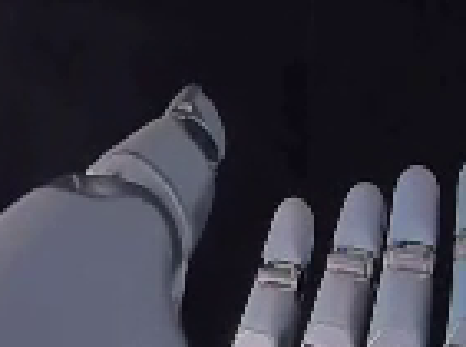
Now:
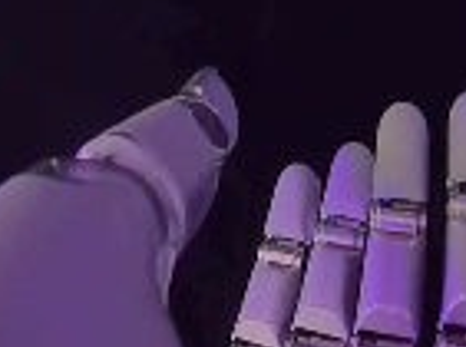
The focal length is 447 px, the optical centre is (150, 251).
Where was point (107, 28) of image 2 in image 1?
[147, 64]
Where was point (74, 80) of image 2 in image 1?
[120, 124]
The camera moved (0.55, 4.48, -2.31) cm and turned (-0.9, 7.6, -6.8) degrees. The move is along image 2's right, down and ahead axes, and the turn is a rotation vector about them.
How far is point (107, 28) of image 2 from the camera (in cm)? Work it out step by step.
Match in image 1: (147, 64)
Lens distortion: too large to triangulate
Depth: about 76.5 cm
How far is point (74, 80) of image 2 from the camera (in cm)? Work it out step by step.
Match in image 1: (120, 124)
Lens distortion: too large to triangulate
Depth: about 77.3 cm
